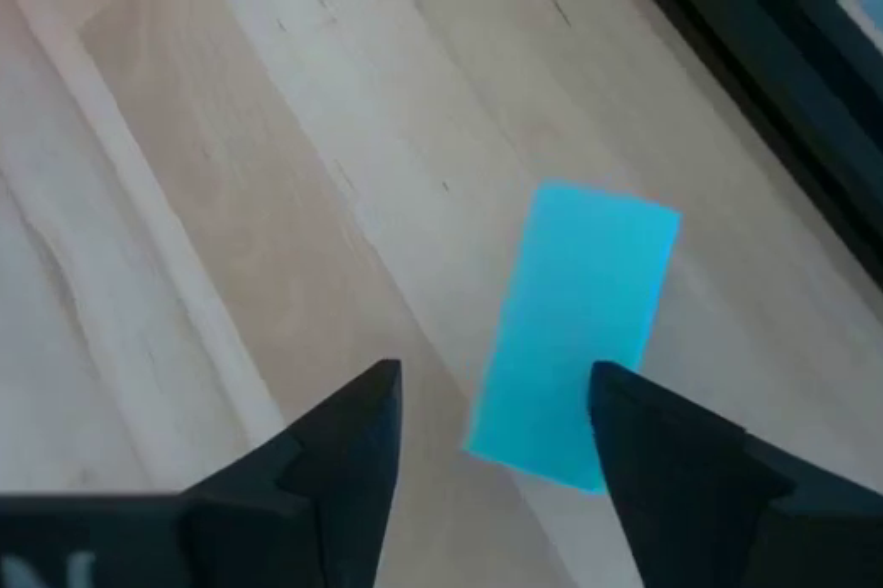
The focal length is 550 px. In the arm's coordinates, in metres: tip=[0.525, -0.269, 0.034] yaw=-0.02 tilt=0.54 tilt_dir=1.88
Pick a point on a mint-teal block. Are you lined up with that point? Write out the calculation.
Mint-teal block: at (573, 331)
Where the gripper would land: (498, 393)
Error right in the image ≈ 0.018 m
Error up in the image ≈ 0.014 m
Image right, in the arm's axes = (cos(yaw), sin(yaw)) = (cos(-0.02), sin(-0.02)) = (1.000, -0.020)
Image up, in the arm's axes = (-sin(yaw), cos(yaw)) = (0.020, 1.000)
Move = error right * image right + error up * image up = 0.018 * (1.000, -0.020) + 0.014 * (0.020, 1.000) = (0.018, 0.014) m
New position = tip + move = (0.525, -0.269) + (0.018, 0.014) = (0.543, -0.255) m
Length of the move = sqrt(0.018^2 + 0.014^2) = 0.023 m
Lined up (within 0.02 m)? 0.023 >= 0.02, so no
